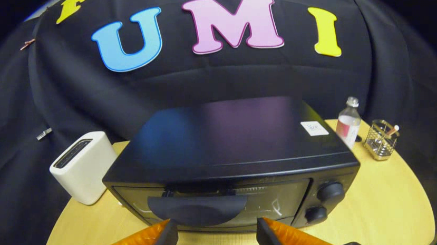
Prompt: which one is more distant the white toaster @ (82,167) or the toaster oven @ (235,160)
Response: The white toaster

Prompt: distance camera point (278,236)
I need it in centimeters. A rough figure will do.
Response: Around 9cm

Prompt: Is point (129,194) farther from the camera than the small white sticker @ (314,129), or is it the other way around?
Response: The small white sticker @ (314,129)

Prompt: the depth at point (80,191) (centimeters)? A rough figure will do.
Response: Around 30cm

